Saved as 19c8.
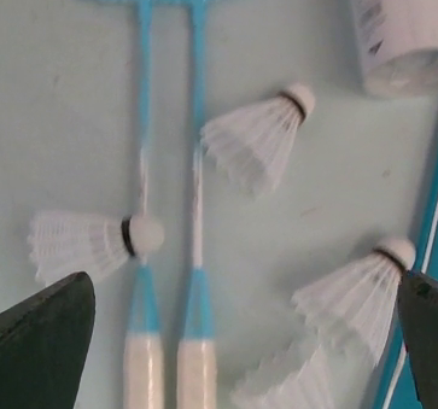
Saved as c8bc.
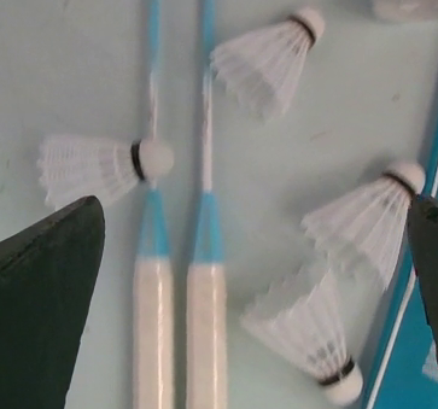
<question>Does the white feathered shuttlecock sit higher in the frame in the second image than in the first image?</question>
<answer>yes</answer>
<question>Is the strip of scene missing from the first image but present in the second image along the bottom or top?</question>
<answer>bottom</answer>
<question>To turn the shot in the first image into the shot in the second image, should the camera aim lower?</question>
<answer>yes</answer>
